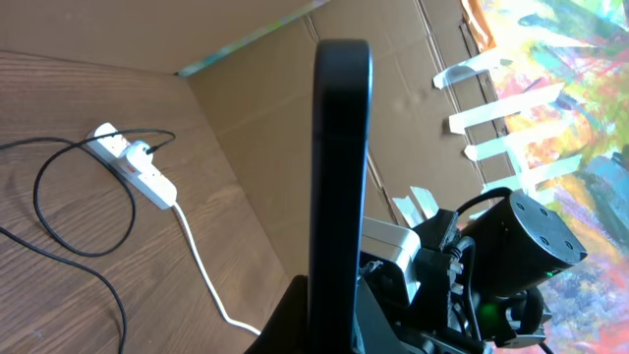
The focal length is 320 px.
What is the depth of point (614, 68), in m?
0.920
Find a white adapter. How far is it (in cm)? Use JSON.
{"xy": [121, 153], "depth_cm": 59.5}
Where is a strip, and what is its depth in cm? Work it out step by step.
Position in the image: (543, 96)
Endpoints: (450, 127), (560, 91)
Size in pixels = √((560 - 450)² + (127 - 91)²) = 116 px
Real size ≈ 33.0 cm
Distance from the camera = focal length × real size / size in pixels = 320 × 33.0 / 116 = 91.0 cm
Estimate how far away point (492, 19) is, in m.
0.912
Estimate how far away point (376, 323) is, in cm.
6.7
